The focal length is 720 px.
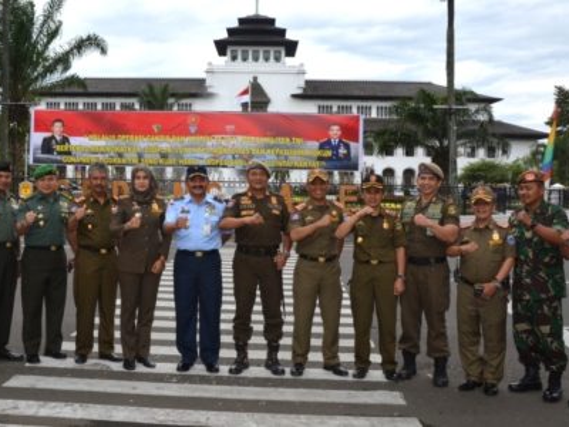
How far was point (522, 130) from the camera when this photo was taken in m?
73.5

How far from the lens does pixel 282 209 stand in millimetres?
6385

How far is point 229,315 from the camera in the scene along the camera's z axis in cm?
927

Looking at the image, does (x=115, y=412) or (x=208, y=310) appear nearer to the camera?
(x=115, y=412)

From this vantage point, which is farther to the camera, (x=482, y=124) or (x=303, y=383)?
(x=482, y=124)

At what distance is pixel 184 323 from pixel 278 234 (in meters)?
1.16

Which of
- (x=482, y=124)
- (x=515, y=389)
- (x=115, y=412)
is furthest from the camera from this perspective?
(x=482, y=124)

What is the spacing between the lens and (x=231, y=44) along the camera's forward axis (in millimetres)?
72423

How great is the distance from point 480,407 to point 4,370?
13.0 feet

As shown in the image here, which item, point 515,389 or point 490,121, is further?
point 490,121

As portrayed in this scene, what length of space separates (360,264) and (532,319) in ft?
4.74

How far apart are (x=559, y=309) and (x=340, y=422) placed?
2.08 meters

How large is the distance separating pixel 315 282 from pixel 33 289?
2555mm

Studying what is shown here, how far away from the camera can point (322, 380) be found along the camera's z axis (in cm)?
618

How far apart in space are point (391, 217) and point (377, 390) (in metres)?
1.47

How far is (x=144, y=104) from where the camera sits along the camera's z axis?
199ft

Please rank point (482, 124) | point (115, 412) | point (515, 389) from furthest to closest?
point (482, 124), point (515, 389), point (115, 412)

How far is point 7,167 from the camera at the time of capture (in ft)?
21.1

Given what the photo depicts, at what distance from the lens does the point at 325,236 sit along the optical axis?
20.5 ft

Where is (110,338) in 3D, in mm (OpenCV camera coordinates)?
(-1618, 1158, 6554)

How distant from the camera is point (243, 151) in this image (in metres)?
24.6

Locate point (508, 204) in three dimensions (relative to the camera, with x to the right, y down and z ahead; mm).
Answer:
(9187, -381, 30288)

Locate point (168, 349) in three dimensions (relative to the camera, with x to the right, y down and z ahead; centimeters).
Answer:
(-117, 137, 717)
